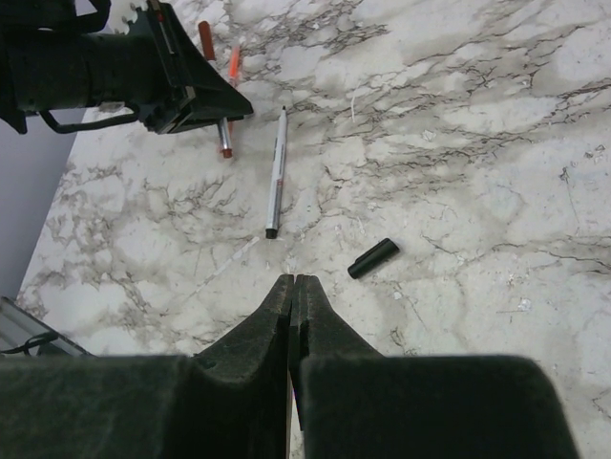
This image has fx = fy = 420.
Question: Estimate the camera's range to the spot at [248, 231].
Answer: approx. 39.5 centimeters

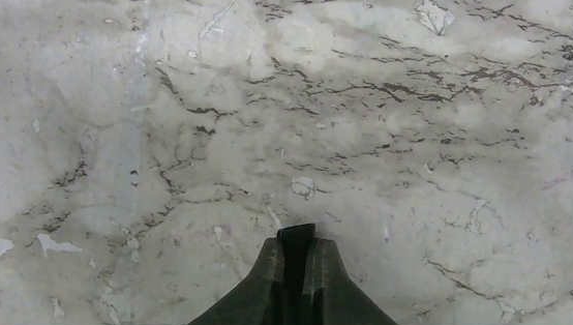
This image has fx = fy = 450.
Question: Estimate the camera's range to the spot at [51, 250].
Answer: approx. 17.5 centimeters

